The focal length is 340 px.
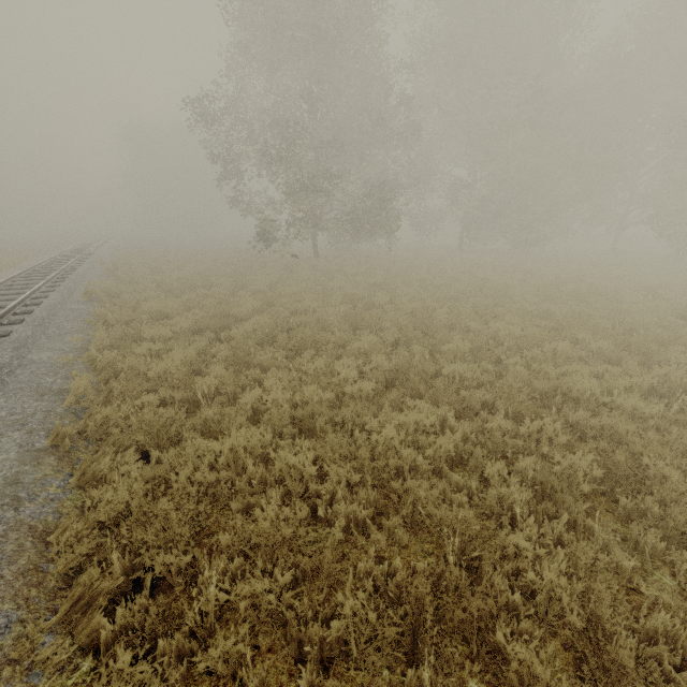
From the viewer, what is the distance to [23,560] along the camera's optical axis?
3121 millimetres

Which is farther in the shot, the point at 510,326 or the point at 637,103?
the point at 637,103

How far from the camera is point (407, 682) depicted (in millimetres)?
2451

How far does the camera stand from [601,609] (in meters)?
2.88

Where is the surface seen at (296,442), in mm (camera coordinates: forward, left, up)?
(5117, 696, -1479)

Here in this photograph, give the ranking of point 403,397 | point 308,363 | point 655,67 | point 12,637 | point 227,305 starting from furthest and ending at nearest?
point 655,67 > point 227,305 > point 308,363 > point 403,397 > point 12,637

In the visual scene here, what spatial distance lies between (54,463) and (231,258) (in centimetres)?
2312

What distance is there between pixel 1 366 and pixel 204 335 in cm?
398

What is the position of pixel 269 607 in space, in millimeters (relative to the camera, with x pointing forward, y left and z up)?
(2744, 587, -2105)

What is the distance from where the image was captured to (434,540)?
380cm

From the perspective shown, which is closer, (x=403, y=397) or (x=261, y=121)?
(x=403, y=397)

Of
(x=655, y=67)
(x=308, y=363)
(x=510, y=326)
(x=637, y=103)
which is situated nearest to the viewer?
(x=308, y=363)

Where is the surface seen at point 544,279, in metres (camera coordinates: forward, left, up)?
(17.09, -10.02, 3.18)

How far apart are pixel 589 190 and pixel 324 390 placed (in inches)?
1278

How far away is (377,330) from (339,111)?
650 inches

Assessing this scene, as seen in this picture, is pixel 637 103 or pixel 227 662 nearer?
pixel 227 662

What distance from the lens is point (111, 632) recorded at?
9.05 feet

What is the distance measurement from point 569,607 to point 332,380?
4.59 metres

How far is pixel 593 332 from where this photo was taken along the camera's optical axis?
30.1ft

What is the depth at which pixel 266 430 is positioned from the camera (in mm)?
5484

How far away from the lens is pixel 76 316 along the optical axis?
10469 millimetres

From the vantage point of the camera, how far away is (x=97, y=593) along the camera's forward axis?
2.90 metres
